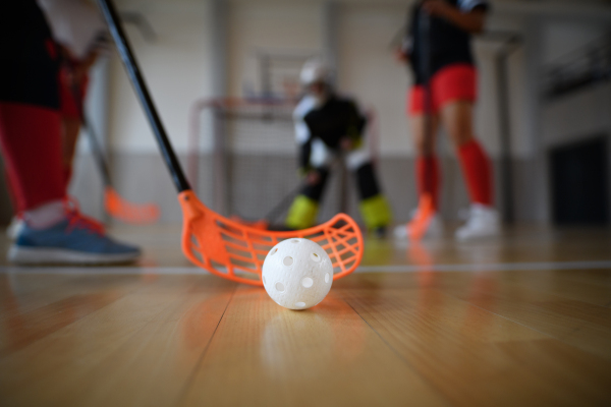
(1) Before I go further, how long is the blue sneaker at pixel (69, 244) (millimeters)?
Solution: roughly 255 millimetres
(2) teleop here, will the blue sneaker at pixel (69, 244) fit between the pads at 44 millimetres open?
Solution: no
